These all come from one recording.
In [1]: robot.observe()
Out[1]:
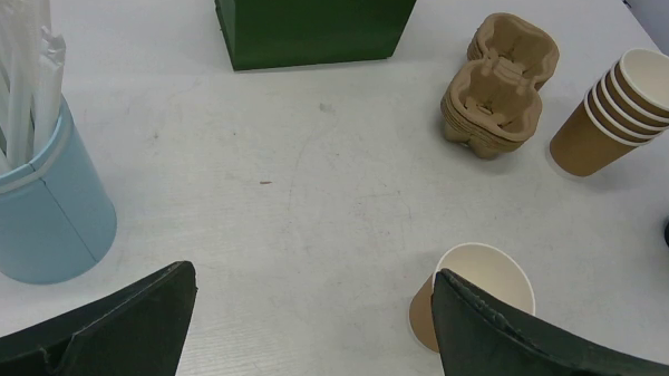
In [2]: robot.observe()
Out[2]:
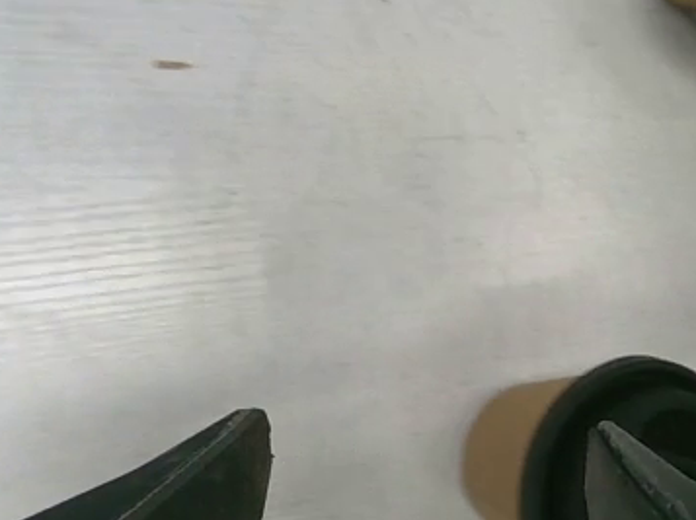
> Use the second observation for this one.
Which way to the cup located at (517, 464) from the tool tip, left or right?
right
